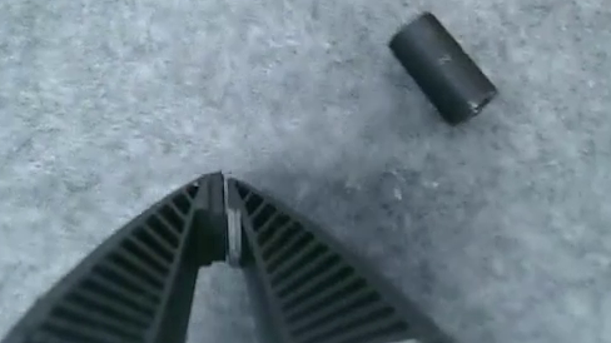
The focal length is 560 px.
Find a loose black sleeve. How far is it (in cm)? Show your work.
Pixel: (442, 68)
Endpoints: (404, 25), (478, 113)
Size in the image = √((478 − 404)² + (113 − 25)²) = 115 px
Physical size ≈ 3.6 cm
Distance = focal length × physical size ÷ size in the image = 560 × 3.6 ÷ 115 = 17.5 cm
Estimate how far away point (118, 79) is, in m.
0.187
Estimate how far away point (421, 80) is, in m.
0.181
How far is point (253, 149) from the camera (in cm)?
17.9
